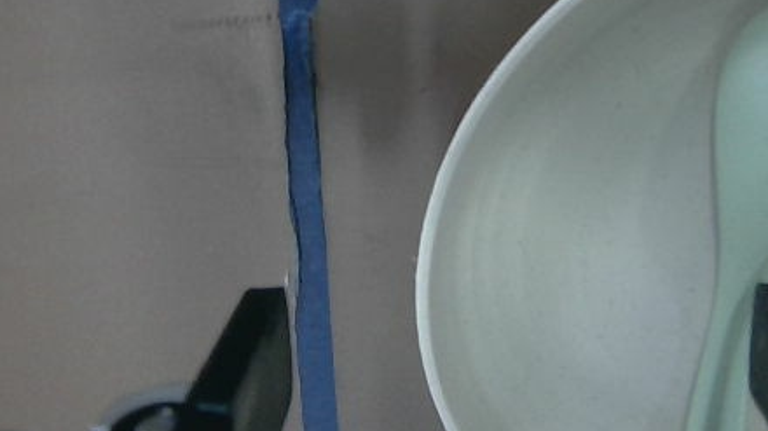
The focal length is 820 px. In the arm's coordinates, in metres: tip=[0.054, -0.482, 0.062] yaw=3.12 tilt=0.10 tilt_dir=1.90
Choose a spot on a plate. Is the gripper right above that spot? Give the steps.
Plate: pixel (564, 273)
Spot straight below the gripper: (500, 186)
Offset right in the picture ≈ 0.018 m
Offset up in the picture ≈ -0.028 m
Picture right, in the arm's axes = (cos(yaw), sin(yaw)) = (cos(3.12), sin(3.12)) = (-1.000, 0.022)
Picture up, in the arm's axes = (-sin(yaw), cos(yaw)) = (-0.022, -1.000)
Move = offset right × picture right + offset up × picture up = 0.018 × (-1.000, 0.022) + (-0.028) × (-0.022, -1.000) = (-0.017, 0.028) m
Goal = tip + move = (0.054, -0.482) + (-0.017, 0.028) = (0.037, -0.454) m
Distance to move = √((-0.017)² + 0.028²) = 0.033 m
Lined up (within 0.02 m)? 0.033 ≥ 0.02, so no
